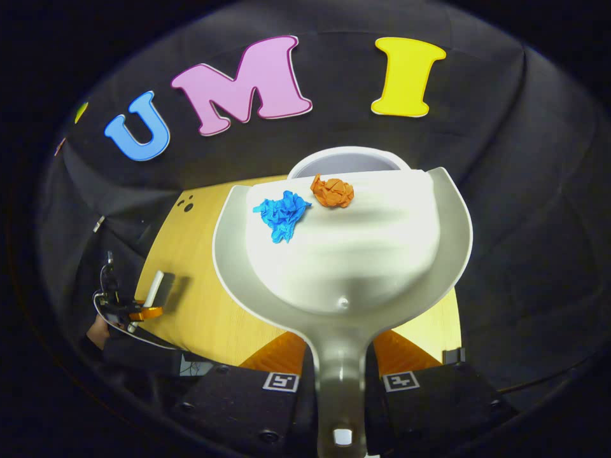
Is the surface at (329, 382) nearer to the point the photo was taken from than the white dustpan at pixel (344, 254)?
yep

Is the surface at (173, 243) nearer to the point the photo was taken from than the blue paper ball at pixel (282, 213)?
nope

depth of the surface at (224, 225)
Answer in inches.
6.6 inches

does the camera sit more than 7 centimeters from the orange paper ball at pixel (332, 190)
yep

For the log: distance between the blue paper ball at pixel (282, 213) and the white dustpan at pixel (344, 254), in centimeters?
7.0 centimeters

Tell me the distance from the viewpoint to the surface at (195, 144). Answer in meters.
0.465 meters

